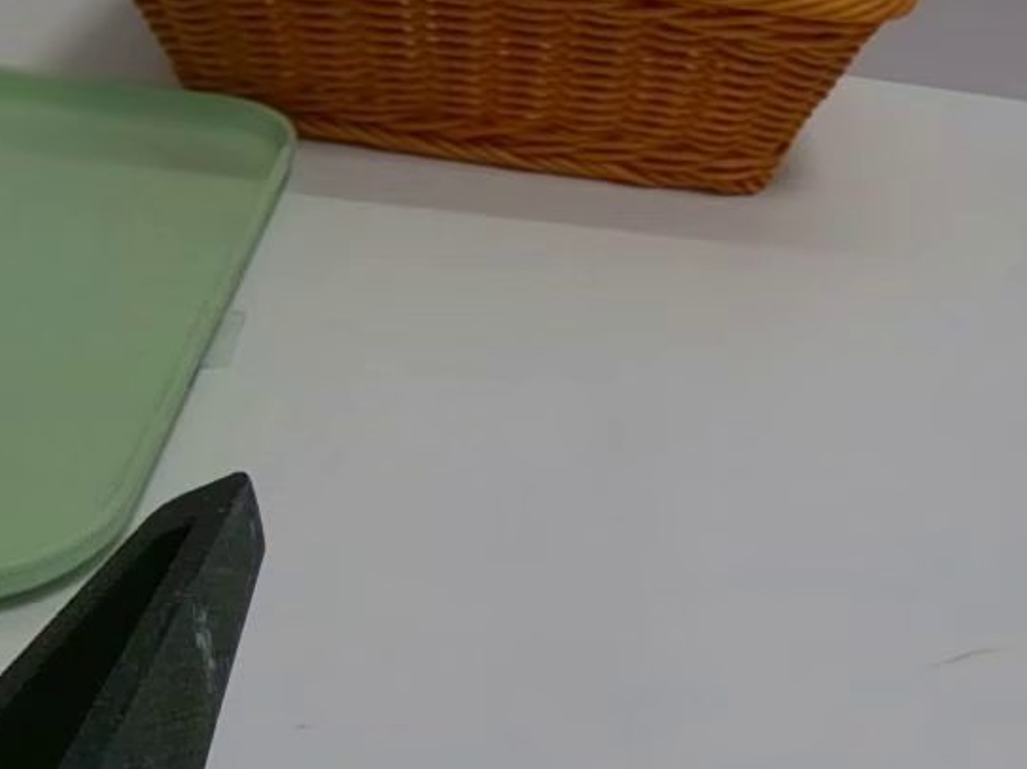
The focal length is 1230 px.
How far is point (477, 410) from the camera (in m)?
0.343
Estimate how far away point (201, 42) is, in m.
0.428
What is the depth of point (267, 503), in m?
0.301
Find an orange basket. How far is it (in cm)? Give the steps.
Pixel: (515, 27)
Endpoints: (154, 36), (872, 36)
Size in the image = 872 − 154 = 718 px
Actual size ≈ 25.1 cm
Depth = focal length × actual size ÷ size in the image = 1230 × 25.1 ÷ 718 = 43.0 cm
